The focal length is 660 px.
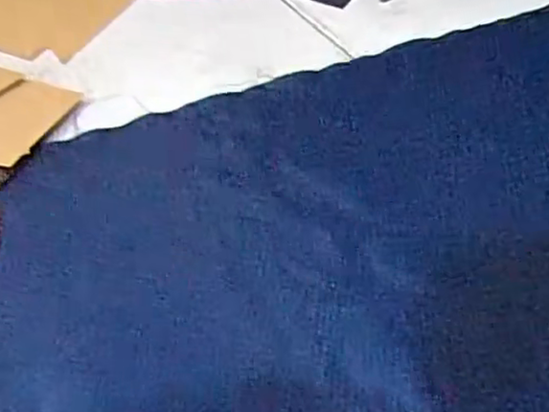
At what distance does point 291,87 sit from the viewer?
660 mm

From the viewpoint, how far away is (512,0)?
820 millimetres

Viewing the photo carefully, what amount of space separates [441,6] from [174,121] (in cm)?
39.7

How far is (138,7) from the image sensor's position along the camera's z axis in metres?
0.748

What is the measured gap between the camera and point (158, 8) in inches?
29.50

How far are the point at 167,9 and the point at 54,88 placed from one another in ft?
0.659

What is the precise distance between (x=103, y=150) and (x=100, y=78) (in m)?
0.099

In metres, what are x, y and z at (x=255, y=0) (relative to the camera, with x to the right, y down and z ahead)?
(-0.023, -0.246, 0.776)

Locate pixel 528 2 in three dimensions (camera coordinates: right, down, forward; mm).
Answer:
(320, -257, 819)

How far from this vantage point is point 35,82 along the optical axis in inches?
24.29

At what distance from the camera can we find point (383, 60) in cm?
71.2

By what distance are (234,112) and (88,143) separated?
5.45 inches

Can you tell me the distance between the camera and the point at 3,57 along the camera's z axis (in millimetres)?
638

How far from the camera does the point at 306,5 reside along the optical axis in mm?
766

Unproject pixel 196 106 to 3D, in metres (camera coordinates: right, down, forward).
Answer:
(-0.073, -0.094, 0.621)

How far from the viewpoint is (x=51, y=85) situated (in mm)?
616

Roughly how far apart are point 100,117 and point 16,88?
85 mm
